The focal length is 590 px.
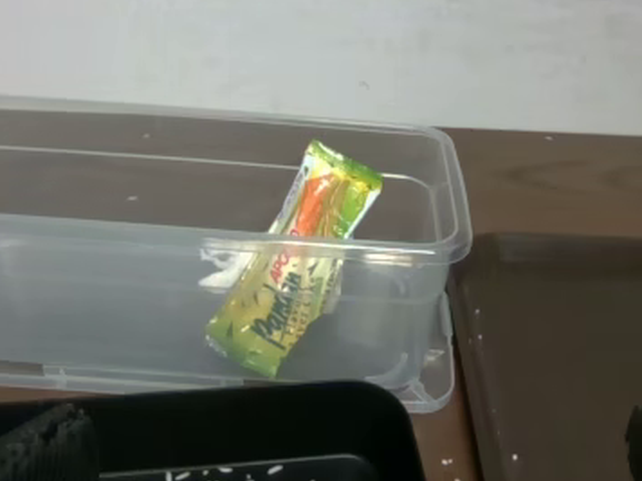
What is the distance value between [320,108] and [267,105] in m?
0.053

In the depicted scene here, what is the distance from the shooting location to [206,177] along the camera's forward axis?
39.9cm

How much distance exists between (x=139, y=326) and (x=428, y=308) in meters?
0.142

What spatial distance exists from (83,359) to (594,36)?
20.24 inches

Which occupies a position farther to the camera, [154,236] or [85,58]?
[85,58]

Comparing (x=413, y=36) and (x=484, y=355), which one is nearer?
(x=484, y=355)

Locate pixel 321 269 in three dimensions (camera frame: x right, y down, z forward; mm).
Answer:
(1, 13, 263)

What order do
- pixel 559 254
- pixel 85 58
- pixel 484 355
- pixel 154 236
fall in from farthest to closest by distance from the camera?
pixel 85 58 > pixel 559 254 > pixel 484 355 > pixel 154 236

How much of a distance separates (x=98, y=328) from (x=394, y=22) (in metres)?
0.389

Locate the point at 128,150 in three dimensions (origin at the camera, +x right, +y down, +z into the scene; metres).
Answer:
(-0.125, -0.059, 0.392)

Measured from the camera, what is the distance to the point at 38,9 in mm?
547

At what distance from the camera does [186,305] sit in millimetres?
286

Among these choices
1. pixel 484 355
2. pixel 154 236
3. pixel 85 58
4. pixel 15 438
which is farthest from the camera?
pixel 85 58

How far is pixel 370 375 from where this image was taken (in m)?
0.313

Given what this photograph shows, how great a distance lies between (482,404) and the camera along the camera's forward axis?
30.1cm

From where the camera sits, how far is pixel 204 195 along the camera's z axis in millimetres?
408

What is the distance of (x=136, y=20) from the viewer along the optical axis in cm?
54.9

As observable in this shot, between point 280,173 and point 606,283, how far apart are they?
0.767ft

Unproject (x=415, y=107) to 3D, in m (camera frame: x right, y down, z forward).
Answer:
(0.096, -0.135, 0.586)

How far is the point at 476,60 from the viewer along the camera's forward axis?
1.825 feet

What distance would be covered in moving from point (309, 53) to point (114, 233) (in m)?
0.356

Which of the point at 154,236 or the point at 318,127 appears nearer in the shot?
the point at 154,236

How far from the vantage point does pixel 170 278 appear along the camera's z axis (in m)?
0.275
